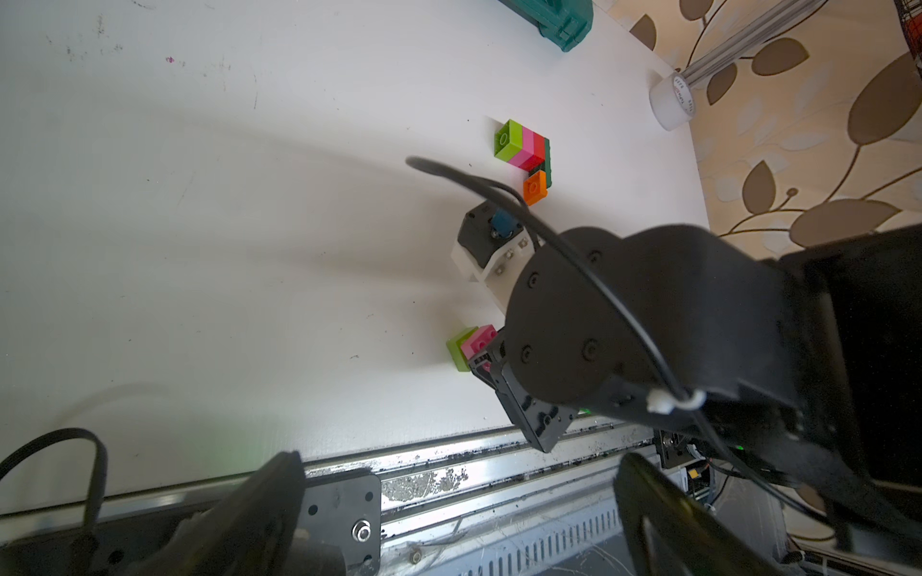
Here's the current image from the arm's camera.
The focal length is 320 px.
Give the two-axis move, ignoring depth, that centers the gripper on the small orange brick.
9.8 centimeters right, 1.3 centimeters up
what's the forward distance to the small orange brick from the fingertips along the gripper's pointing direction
Around 35.0 centimeters
